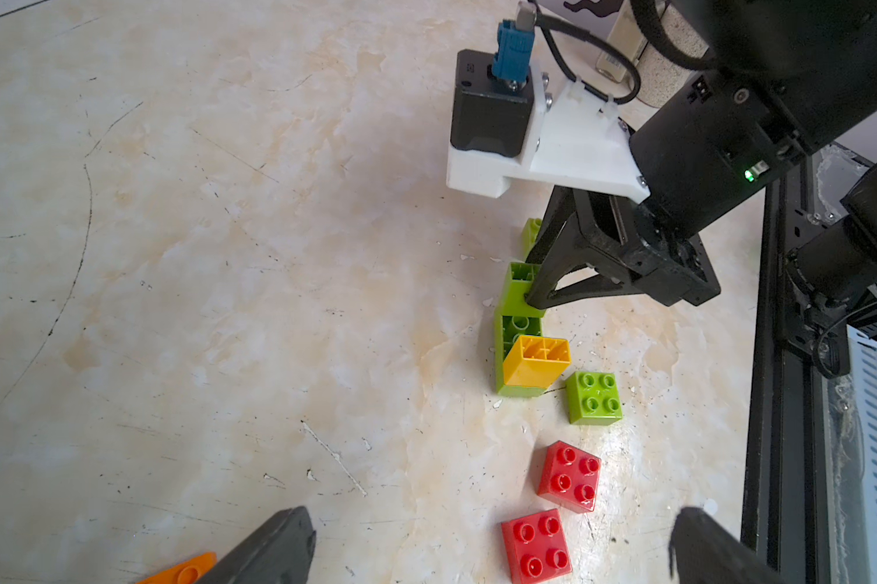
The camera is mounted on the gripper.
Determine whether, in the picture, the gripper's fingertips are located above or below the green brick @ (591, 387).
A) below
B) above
A) below
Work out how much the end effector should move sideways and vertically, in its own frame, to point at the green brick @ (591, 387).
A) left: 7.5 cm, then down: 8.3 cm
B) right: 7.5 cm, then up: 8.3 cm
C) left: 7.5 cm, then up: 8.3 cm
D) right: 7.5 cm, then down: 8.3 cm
D) right: 7.5 cm, then down: 8.3 cm
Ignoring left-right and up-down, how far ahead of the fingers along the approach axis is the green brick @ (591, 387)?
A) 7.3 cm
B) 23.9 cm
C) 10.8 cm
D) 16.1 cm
D) 16.1 cm
